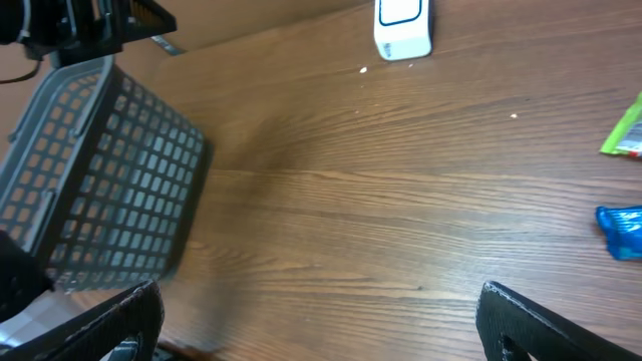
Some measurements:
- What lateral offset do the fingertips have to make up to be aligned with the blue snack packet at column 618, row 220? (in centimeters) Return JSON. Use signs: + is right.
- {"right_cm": 30.4}
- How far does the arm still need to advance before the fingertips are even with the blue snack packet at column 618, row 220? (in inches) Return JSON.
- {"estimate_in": 8.3}
